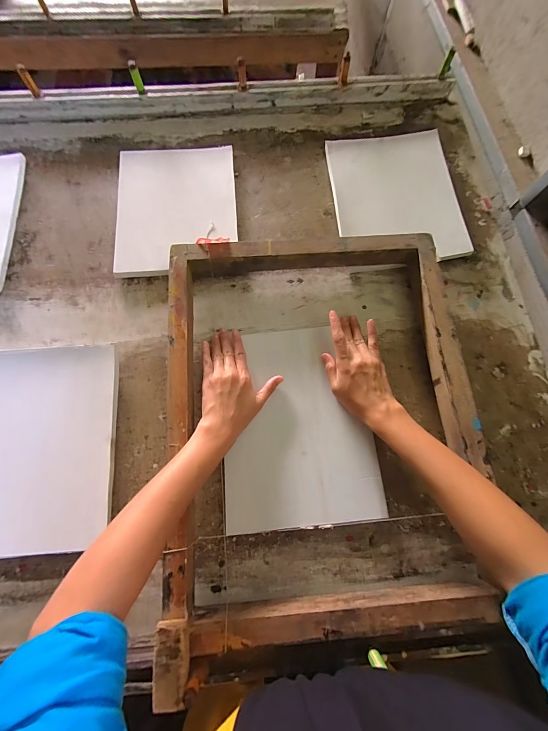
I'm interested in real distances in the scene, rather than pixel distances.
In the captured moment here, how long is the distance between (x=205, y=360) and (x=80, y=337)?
0.212m

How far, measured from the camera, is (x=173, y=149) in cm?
57.0

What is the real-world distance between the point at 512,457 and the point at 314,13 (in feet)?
3.568

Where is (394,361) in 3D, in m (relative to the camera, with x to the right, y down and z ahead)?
(0.183, -0.006, 0.459)

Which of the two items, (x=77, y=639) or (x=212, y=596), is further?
(x=212, y=596)

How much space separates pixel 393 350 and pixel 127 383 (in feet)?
1.326

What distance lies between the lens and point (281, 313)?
1.590 feet

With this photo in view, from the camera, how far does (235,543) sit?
1.281ft

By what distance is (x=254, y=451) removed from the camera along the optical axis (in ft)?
1.351

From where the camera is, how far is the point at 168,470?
32.2 centimetres

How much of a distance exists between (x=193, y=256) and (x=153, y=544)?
372 mm

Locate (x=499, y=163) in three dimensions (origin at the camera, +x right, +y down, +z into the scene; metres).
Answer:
(0.626, -0.561, 0.841)

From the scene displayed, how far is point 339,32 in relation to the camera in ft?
2.601

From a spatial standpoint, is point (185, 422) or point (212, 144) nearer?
point (185, 422)

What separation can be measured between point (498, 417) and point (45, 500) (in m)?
0.629

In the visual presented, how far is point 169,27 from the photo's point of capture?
77.0cm

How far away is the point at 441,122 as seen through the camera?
1.946 ft

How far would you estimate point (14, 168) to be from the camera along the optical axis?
54.7 centimetres

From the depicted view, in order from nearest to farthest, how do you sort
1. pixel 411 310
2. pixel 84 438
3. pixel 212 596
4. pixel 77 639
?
pixel 77 639, pixel 212 596, pixel 84 438, pixel 411 310

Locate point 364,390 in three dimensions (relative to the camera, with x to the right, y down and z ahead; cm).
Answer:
(11.9, 3.2, 39.8)

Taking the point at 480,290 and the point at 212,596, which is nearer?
the point at 212,596

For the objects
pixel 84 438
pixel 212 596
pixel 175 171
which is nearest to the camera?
pixel 212 596

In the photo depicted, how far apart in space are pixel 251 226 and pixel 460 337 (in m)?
0.391
